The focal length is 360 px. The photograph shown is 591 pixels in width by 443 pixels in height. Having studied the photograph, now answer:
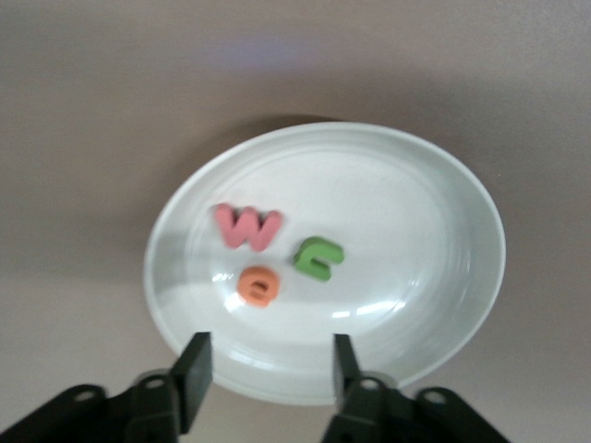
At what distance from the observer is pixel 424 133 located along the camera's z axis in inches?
7.25

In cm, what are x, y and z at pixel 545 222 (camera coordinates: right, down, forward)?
(14.9, 0.0, 21.4)

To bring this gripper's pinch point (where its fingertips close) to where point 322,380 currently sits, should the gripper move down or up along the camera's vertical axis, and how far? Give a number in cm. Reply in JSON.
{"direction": "down", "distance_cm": 5.5}

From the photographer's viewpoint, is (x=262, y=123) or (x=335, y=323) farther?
(x=335, y=323)

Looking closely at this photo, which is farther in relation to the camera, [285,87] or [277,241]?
[277,241]

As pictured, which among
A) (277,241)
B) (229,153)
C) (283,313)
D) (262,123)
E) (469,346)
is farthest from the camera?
(469,346)

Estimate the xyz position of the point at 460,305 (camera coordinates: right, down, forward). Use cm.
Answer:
(10.2, 5.1, 22.3)

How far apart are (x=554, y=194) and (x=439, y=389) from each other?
15.7cm

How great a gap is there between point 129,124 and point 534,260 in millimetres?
252

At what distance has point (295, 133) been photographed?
0.513ft

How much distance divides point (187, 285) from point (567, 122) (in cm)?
22.7

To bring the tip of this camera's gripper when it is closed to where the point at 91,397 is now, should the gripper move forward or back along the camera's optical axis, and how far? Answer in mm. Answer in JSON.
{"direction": "back", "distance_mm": 60}

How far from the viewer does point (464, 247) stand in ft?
0.675

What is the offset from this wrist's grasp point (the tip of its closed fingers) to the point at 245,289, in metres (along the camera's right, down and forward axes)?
(-0.021, -0.019, 0.054)

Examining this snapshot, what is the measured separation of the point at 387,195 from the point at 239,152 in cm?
8.5

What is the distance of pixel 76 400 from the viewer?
102mm

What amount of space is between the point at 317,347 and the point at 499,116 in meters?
0.183

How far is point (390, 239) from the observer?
0.692 ft

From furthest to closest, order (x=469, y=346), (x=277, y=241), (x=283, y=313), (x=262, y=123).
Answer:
(x=469, y=346), (x=283, y=313), (x=277, y=241), (x=262, y=123)

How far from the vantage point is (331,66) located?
16.6 cm

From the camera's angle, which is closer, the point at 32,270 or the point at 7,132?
the point at 7,132

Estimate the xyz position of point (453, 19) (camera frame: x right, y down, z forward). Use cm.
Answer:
(7.0, -9.1, 15.8)

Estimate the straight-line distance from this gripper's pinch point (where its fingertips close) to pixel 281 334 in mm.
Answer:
84

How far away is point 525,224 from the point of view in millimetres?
214

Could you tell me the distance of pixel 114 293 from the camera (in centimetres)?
22.9

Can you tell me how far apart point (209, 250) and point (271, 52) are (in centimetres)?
11.2

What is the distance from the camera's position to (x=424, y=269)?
22.2cm
